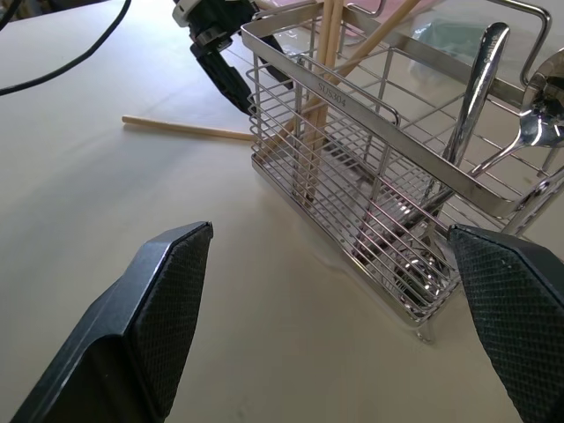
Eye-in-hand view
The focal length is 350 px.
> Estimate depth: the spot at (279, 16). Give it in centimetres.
25.5
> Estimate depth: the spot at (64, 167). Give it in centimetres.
36.2
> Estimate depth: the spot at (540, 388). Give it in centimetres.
6.4
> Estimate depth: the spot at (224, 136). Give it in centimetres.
39.5
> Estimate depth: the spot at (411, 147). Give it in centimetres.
15.4
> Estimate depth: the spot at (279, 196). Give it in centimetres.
33.4
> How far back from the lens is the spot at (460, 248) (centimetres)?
9.8
